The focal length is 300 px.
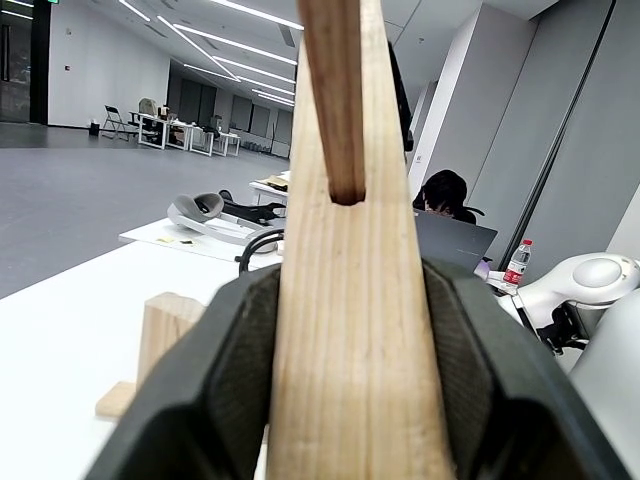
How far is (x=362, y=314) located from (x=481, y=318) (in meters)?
0.03

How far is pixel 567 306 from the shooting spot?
34.8 centimetres

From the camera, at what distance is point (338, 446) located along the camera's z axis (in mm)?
68

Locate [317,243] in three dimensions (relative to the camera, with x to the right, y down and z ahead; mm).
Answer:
(-6, -4, 88)

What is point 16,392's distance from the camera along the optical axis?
1.113 feet

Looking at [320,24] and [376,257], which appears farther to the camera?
[376,257]

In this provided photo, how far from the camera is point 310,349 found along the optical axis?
7.4 cm

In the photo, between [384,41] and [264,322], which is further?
[384,41]

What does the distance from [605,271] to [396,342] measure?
371 millimetres

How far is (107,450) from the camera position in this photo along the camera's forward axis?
0.05 meters

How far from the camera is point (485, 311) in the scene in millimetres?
63

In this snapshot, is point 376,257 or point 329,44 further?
point 376,257

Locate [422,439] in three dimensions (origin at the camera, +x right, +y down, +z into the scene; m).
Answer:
(0.019, 0.041, 0.067)

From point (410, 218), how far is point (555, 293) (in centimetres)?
35.5

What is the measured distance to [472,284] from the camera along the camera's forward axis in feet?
0.23

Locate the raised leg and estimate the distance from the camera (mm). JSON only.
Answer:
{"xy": [350, 380], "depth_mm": 72}

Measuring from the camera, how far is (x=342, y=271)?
0.277 ft

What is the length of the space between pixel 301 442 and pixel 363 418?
15 mm
